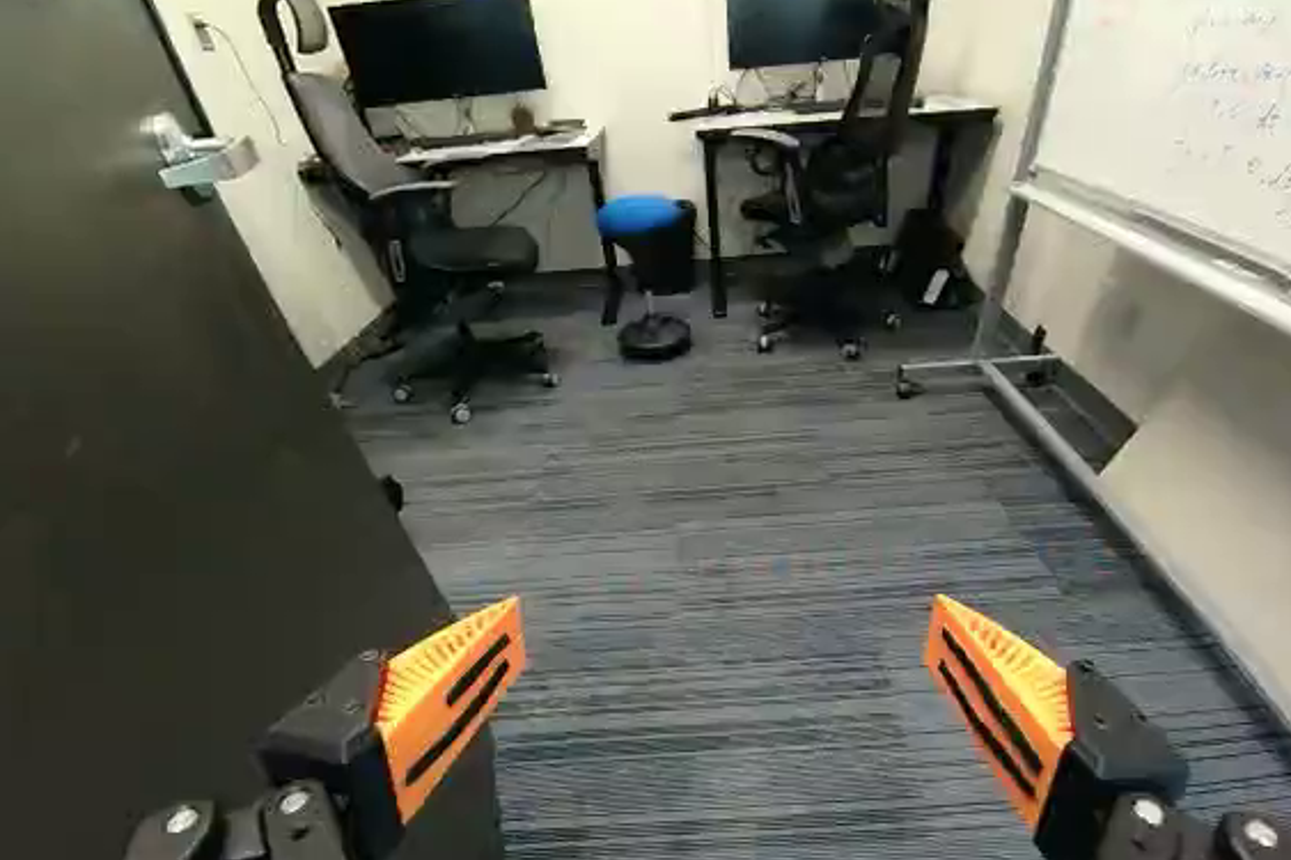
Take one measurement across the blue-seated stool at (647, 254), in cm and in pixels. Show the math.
Actual span ≈ 60.4 cm
Endpoints: (647, 196), (647, 361)
Apparent span = 361 − 196 = 165 px
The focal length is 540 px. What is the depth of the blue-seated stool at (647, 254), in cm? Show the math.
Distance = focal length × actual span ÷ apparent span = 540 × 60.4 ÷ 165 = 197.7 cm
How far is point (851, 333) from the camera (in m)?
2.218
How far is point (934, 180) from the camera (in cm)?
263.4
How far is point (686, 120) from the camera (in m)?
2.422
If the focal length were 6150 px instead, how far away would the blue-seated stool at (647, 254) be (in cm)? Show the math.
Distance = focal length × actual span ÷ apparent span = 6150 × 60.4 ÷ 165 = 2251.3 cm
